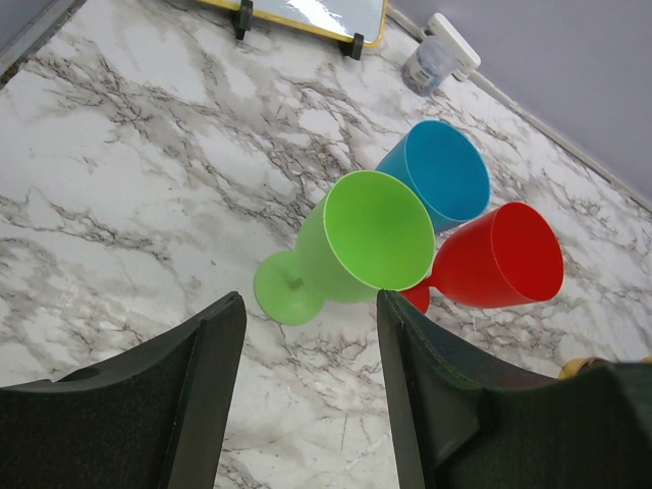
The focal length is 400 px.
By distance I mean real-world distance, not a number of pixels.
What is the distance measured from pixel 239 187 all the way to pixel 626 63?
2.025 ft

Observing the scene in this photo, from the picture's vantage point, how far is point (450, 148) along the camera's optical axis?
1.088 feet

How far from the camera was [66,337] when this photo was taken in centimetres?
30.0

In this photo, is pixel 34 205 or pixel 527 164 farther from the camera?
pixel 527 164

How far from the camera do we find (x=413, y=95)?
0.57 metres

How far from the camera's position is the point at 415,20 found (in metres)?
0.63

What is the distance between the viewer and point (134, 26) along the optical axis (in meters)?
0.41

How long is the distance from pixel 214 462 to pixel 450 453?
0.233ft

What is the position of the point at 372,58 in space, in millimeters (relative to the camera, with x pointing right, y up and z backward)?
(60, 268, -557)

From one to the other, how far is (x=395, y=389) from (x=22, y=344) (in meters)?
0.30

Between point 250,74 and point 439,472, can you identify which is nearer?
point 439,472

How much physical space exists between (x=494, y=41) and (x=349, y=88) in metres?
0.29

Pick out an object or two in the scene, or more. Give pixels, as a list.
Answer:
- green glass [357,243]

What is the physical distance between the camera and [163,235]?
1.166ft

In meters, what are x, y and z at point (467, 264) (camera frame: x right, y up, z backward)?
(0.110, -0.012, -0.320)

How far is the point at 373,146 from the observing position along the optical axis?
1.656 feet

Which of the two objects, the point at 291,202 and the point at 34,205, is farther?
the point at 291,202

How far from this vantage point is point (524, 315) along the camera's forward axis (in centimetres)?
53.2
